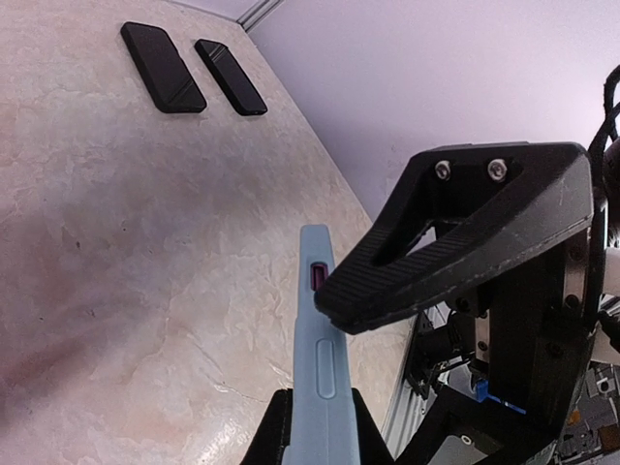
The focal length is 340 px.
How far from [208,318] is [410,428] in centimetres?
34.4

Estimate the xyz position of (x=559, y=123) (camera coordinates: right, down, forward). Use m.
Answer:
(0.496, -0.219, 0.534)

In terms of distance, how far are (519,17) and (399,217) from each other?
0.704 metres

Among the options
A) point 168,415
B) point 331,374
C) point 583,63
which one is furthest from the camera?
point 583,63

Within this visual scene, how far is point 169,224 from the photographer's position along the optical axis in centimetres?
27.8

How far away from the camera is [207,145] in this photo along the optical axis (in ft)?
1.222

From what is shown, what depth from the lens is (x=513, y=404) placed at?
124mm

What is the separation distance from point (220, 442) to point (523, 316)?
218 mm

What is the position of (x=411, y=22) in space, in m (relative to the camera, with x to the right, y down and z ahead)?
(0.205, -0.430, 0.589)

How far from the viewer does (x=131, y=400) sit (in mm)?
181

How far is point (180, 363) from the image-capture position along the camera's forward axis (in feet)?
0.738

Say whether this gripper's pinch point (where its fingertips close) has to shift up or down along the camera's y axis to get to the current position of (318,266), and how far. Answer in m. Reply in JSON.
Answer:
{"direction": "up", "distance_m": 0.040}

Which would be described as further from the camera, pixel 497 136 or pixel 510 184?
pixel 497 136

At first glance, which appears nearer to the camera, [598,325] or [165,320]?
[598,325]

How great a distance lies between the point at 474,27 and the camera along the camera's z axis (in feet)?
1.781

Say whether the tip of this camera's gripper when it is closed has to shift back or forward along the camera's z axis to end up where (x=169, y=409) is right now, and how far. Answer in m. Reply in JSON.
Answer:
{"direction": "forward", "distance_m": 0.105}

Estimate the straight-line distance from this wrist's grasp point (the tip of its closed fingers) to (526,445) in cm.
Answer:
9.4

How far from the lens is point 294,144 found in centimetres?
55.7

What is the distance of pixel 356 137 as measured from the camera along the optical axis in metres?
0.711

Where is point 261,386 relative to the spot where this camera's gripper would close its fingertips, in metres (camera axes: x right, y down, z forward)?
(-0.044, 0.081, 0.179)

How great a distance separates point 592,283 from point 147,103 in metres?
0.390

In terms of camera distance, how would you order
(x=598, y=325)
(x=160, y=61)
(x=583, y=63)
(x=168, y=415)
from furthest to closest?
(x=583, y=63) > (x=160, y=61) > (x=168, y=415) > (x=598, y=325)

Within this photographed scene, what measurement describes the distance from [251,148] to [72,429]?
1.253 ft

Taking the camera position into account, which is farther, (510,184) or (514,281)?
(514,281)

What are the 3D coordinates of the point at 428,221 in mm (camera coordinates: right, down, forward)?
(38, -4, 108)

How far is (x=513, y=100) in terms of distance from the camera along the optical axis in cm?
56.0

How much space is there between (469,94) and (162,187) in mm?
591
